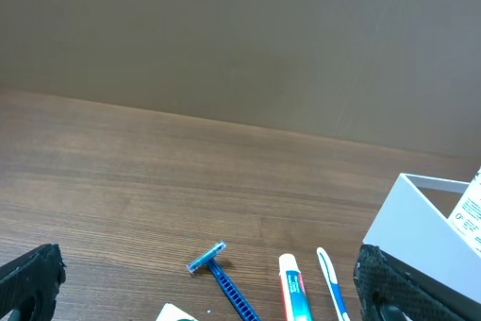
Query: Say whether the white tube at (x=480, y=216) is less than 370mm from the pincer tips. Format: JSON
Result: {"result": true}
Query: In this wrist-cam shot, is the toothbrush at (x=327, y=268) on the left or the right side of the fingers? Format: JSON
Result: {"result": "right"}
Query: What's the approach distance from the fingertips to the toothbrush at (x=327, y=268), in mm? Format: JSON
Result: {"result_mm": 158}
